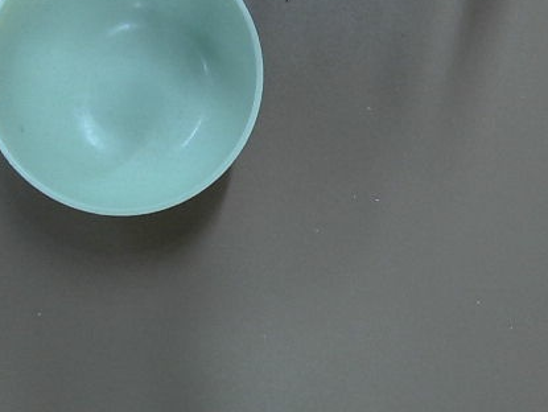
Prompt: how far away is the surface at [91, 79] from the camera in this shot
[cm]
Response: approx. 33.4cm

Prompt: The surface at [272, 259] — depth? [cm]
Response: approx. 34.8cm

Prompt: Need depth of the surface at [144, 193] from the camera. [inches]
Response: approx. 12.1in

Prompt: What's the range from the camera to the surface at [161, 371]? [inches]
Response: approx. 13.5in

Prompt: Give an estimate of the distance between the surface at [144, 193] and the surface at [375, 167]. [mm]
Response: approx. 133mm

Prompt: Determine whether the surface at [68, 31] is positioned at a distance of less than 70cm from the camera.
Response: yes

